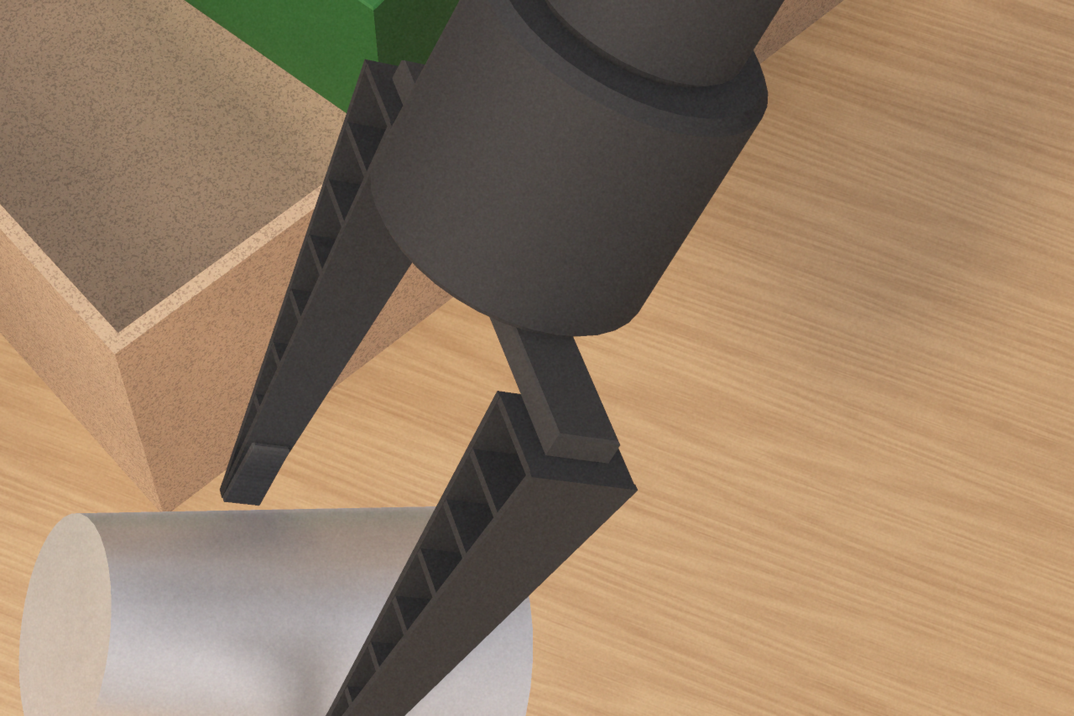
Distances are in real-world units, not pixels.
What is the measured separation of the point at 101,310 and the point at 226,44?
0.120 m

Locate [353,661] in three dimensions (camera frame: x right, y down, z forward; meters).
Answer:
(-0.040, 0.066, 0.579)

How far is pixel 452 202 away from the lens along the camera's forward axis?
500 mm

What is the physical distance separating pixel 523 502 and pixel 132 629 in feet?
0.354

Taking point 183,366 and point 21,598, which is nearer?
point 183,366

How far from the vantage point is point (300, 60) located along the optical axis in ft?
3.188

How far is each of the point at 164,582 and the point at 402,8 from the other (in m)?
0.392

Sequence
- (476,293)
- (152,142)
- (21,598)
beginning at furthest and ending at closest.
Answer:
(152,142)
(21,598)
(476,293)

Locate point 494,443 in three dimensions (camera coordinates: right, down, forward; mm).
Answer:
(-8, 17, 513)

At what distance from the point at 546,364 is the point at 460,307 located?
440 mm

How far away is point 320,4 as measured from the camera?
0.925m

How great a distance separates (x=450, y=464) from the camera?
917 millimetres

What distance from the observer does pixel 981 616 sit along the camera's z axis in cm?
89.1

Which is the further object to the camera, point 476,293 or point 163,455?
point 163,455

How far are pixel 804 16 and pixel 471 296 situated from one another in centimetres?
51.1

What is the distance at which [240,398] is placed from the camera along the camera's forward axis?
2.901 feet

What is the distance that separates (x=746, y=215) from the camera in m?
0.963

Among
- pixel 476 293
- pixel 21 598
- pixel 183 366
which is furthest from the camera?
pixel 21 598

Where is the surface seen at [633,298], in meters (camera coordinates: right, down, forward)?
(0.019, -0.012, 0.517)

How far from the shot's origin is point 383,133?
22.87 inches

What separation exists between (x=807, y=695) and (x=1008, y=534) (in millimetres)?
92

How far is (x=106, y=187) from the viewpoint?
0.965 metres
